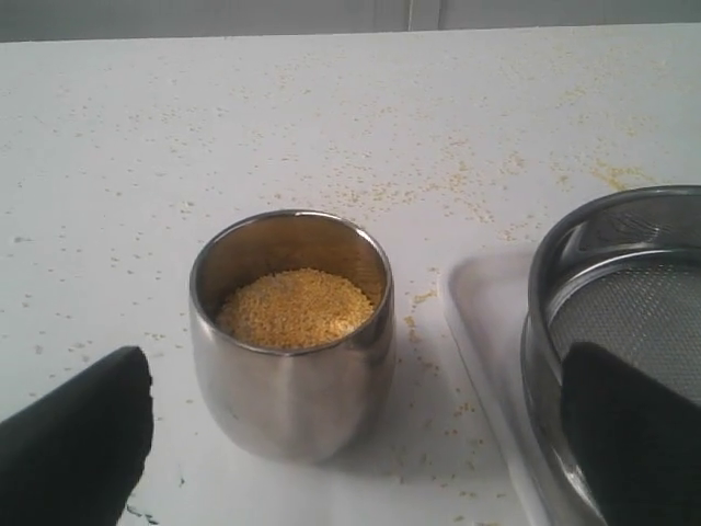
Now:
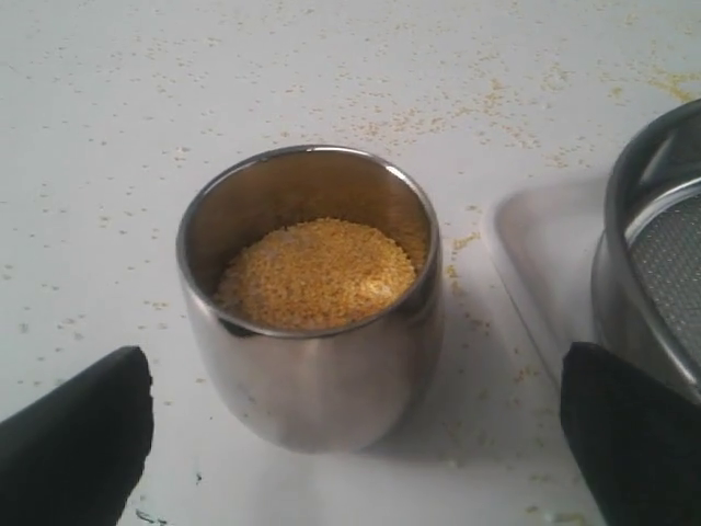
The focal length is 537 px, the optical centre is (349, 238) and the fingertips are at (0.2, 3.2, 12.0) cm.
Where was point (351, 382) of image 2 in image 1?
[315, 396]
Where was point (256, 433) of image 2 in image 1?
[236, 442]
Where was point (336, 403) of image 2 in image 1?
[303, 414]
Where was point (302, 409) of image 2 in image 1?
[275, 418]
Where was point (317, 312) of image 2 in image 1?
[293, 343]
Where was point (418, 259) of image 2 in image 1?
[378, 305]
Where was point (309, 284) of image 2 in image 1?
[289, 320]
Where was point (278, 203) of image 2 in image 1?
[270, 254]
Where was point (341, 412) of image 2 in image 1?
[306, 422]
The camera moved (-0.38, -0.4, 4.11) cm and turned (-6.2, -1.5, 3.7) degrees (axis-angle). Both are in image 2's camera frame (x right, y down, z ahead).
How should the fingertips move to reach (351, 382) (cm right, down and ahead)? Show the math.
Same point in image 1: (315, 396)
Lens distortion: small
Corrected for the turn = (315, 396) rotated by (6.2, 1.5, -3.7) degrees = (338, 336)
Shift in y = 336 - 382 = -46 px
Pixels from centre = 336 - 238 = 98 px
Depth = (focal length * move down - pixels from centre * move ahead) / shift = (537 * (-0.4) - 98 * 4.11) / (-46) = (-214.8 - 402.78) / (-46) = -617.58 / (-46) = 13.4 cm
Right of the camera = (x - centre x) * depth / focal length = (351 - 349) * 13.4 / 537 = 0.0 cm
Down from the camera = (y - centre y) * depth / focal length = (382 - 238) * 13.4 / 537 = 3.6 cm
Offset = (right, down, depth) - fingertips = (0.0, 3.6, 13.4) - (0.2, 3.2, 12.0) = (-0.2, 0.4, 1.4) cm
Between the fingers? maybe
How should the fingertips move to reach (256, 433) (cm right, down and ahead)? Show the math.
Same point in image 1: (236, 442)
Lens distortion: small
Corrected for the turn = (236, 442) rotated by (6.2, 1.5, -3.7) degrees = (265, 383)
Shift in y = 383 - 433 = -50 px
Pixels from centre = 383 - 238 = 145 px
Depth = (focal length * move down - pixels from centre * move ahead) / shift = (537 * (-0.4) - 145 * 4.11) / (-50) = (-214.8 - 595.95) / (-50) = -810.75 / (-50) = 16.2 cm
Right of the camera = (x - centre x) * depth / focal length = (256 - 349) * 16.2 / 537 = -2.8 cm
Down from the camera = (y - centre y) * depth / focal length = (433 - 238) * 16.2 / 537 = 5.9 cm
Offset = (right, down, depth) - fingertips = (-2.8, 5.9, 16.2) - (0.2, 3.2, 12.0) = (-3.0, 2.7, 4.2) cm
Between the fingers? no
